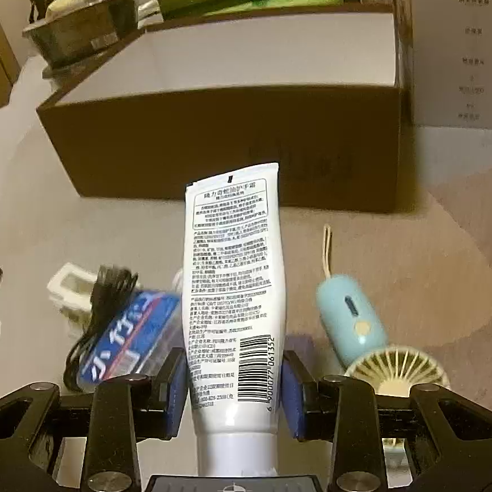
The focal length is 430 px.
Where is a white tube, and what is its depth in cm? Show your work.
Position in the image: (232, 238)
Edge pixels: (183, 320), (285, 320)
Size in pixels = 285 - 183 = 102 px
Physical size ≈ 3.5 cm
Distance from the camera = focal length · physical size / size in pixels = 430 · 3.5 / 102 = 14.8 cm
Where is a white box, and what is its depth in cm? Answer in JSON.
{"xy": [462, 5], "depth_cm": 31.3}
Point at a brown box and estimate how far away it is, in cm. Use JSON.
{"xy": [185, 102], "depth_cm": 32.1}
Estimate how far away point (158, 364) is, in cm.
25.1
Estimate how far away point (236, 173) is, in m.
0.170
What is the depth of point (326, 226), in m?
0.341
